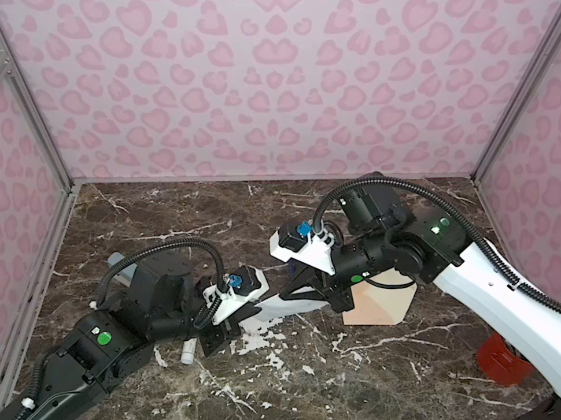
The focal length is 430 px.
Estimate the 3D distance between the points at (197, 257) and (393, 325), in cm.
47.9
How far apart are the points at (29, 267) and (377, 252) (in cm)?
90.7
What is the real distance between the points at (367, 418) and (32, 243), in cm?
89.8
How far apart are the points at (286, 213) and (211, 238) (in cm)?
21.2
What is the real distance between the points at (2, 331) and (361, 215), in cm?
86.4
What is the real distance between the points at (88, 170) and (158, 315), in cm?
85.5
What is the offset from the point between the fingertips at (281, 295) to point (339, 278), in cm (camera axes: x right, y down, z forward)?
7.3, -3.7, -7.2
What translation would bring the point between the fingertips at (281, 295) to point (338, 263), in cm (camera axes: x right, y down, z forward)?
7.2, -5.7, -7.3
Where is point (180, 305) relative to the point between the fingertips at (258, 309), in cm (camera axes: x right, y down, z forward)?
-10.7, -2.7, -10.3
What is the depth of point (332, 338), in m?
0.929
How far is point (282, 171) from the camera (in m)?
1.261
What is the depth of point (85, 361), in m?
0.476
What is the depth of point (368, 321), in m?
0.956
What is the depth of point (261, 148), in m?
1.191
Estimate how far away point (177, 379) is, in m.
0.876
